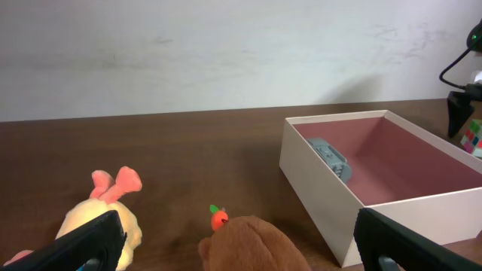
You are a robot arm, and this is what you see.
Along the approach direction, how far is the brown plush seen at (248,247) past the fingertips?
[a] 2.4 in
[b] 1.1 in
[a]

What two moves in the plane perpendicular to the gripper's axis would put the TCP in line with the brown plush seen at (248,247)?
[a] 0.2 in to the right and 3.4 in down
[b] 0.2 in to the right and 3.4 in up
[a]

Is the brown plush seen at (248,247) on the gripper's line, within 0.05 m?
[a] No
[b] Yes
[a]

